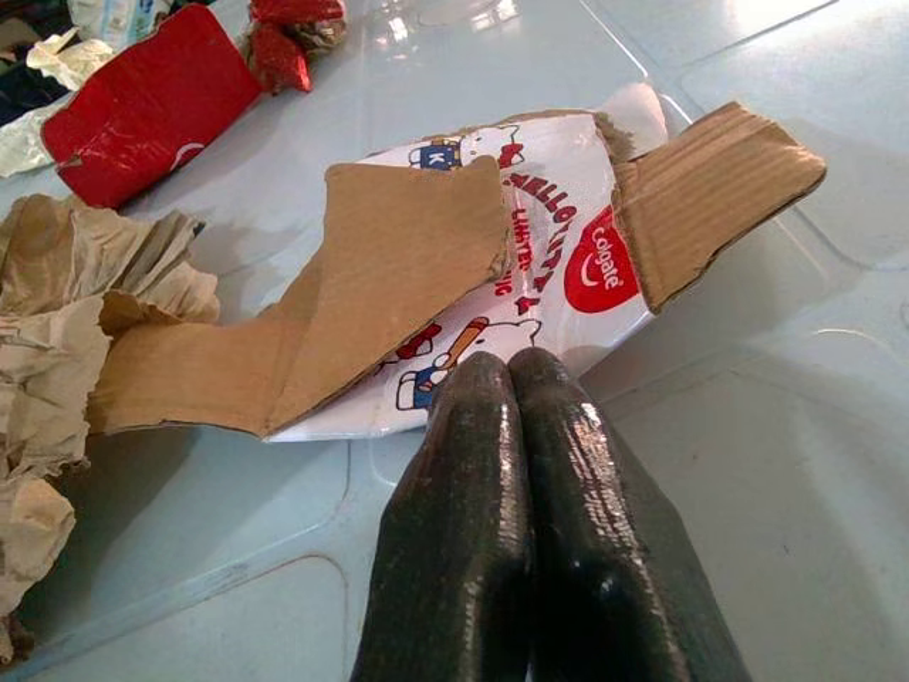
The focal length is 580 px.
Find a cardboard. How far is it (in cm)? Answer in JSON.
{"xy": [415, 237], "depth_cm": 15.2}
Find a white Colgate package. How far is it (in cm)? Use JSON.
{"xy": [570, 299], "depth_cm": 12.4}
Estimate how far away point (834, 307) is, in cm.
10.6
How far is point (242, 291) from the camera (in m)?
0.185
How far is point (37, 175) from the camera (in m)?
0.346
